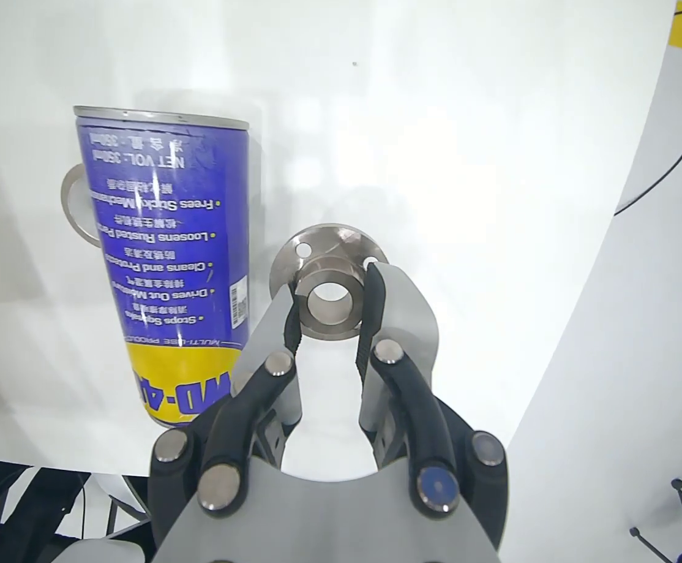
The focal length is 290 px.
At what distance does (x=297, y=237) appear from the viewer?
0.13 m

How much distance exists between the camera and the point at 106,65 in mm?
136

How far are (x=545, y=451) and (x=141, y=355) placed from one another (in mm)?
1566

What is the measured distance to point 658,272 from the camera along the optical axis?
0.87 meters

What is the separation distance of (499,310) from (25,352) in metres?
0.36

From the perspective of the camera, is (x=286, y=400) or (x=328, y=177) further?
(x=328, y=177)

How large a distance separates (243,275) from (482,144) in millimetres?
145

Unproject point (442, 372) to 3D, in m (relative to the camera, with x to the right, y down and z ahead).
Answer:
(0.079, 0.072, 0.234)

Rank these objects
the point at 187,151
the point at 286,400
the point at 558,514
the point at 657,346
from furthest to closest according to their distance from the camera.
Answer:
the point at 558,514
the point at 657,346
the point at 187,151
the point at 286,400

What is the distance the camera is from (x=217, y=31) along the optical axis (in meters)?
0.13

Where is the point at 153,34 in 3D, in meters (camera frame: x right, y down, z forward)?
(-0.090, -0.118, 0.131)

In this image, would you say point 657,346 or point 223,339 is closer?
point 223,339

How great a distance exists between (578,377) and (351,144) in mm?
1312

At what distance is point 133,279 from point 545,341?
263 mm

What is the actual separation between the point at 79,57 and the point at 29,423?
324mm

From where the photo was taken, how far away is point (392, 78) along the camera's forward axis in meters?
0.14

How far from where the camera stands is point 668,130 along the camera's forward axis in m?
0.66

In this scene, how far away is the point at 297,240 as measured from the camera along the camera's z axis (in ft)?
0.43

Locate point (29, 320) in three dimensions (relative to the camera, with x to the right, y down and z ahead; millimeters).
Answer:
(-228, 29, 209)

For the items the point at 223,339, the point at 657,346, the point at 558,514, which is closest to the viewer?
the point at 223,339

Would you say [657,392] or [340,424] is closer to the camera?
[340,424]

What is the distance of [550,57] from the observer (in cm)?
13.6

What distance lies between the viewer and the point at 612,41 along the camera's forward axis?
131mm
